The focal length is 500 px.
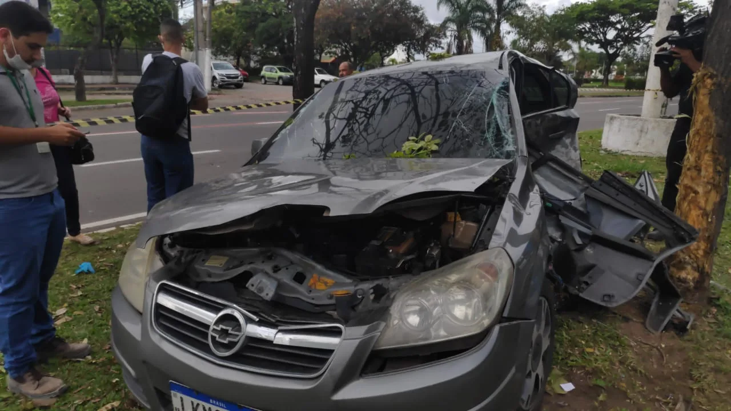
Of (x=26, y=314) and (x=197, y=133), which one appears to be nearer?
(x=26, y=314)

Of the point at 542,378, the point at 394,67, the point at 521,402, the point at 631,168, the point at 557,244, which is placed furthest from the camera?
the point at 631,168

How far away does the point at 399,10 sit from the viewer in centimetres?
3719

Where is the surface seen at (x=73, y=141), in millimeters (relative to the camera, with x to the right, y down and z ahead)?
(-1410, -310, 2434)

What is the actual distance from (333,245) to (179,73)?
2.32 meters

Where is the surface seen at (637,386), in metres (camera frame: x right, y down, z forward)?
(1.45, 0.96, 2.68)

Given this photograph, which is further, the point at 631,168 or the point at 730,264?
the point at 631,168

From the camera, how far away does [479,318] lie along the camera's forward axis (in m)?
1.68

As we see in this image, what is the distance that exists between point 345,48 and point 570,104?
3687 cm

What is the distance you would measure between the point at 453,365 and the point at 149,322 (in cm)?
114

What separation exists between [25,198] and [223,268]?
104 cm

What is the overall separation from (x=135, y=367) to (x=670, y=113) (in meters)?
22.7

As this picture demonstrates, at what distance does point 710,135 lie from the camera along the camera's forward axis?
10.8 feet

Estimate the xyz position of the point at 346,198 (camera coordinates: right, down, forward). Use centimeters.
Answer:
(-7, -3, 195)

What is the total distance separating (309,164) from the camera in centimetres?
278

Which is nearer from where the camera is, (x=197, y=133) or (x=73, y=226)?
(x=73, y=226)

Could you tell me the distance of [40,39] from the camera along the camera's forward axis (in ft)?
7.66

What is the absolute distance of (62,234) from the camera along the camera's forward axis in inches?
105

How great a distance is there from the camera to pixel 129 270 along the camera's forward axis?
2205mm

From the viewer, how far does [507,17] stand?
34375mm

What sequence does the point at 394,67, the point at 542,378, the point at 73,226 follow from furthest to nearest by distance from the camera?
the point at 73,226, the point at 394,67, the point at 542,378

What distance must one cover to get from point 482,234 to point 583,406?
119 cm

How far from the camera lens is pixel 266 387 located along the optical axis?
1602 mm
